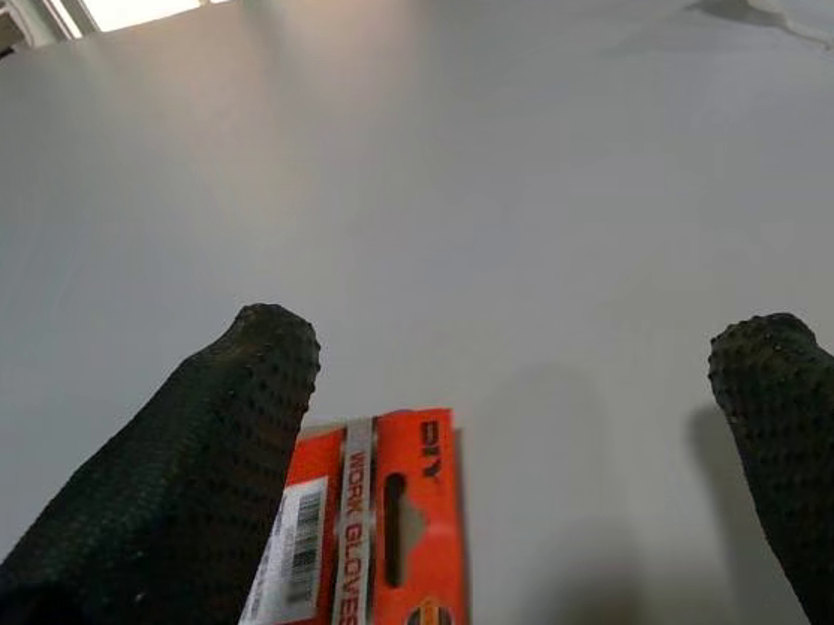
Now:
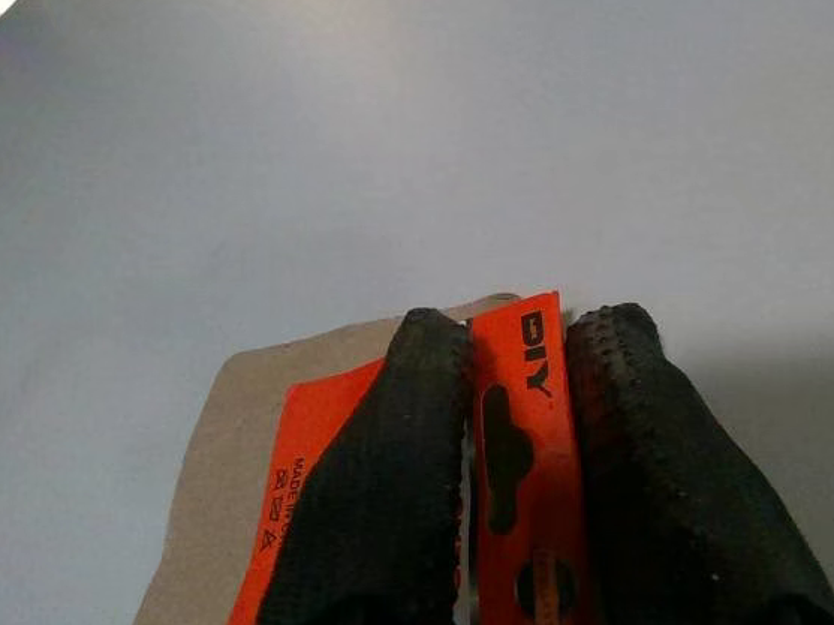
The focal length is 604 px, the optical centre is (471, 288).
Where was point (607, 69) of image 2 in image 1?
[462, 249]
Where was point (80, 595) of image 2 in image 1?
out of view
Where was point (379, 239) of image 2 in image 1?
hidden
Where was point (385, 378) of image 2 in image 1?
on the gripper
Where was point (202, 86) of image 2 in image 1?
[116, 218]
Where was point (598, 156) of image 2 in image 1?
[449, 308]
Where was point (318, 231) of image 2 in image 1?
hidden
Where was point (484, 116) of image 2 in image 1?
[367, 271]
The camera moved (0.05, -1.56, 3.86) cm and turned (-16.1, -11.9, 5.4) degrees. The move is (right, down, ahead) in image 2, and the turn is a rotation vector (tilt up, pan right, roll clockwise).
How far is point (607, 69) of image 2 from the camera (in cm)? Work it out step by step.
Match in image 1: (462, 249)
Lens distortion: small
Without the rotation = (462, 249) rotated by (16.1, 11.9, -5.4) degrees = (580, 63)
Parallax in x = 580 - 607 = -27 px
Pixels from centre = 580 - 471 = 109 px
Depth = (focal length * move right - pixels from centre * move ahead) / parallax = (604 * 0.05 - 109 * 3.86) / (-27) = (30.2 - 420.74) / (-27) = -390.54 / (-27) = 14.5 cm
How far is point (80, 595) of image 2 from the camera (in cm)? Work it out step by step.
Match in image 1: out of view, so can't triangulate
Depth: about 12.8 cm
